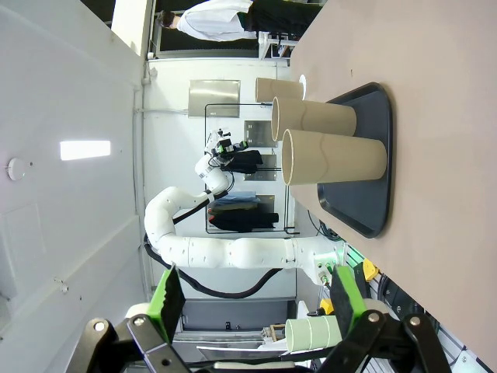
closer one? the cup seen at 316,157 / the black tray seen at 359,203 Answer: the cup
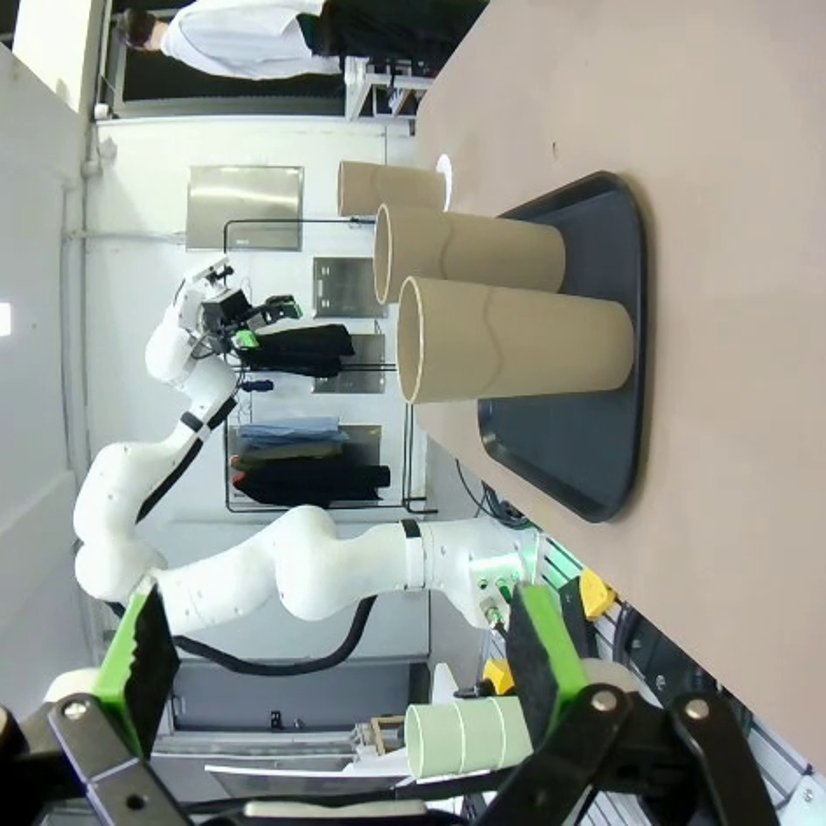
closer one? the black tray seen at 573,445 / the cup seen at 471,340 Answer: the cup
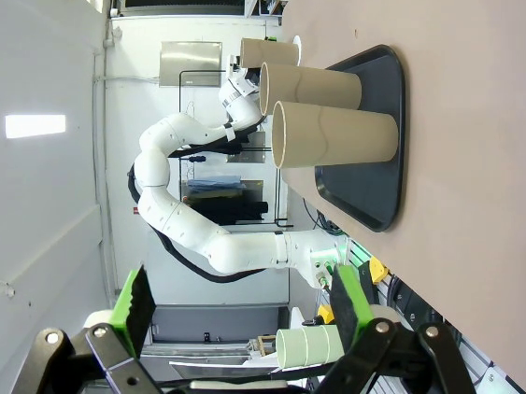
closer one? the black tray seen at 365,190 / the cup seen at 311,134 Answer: the cup
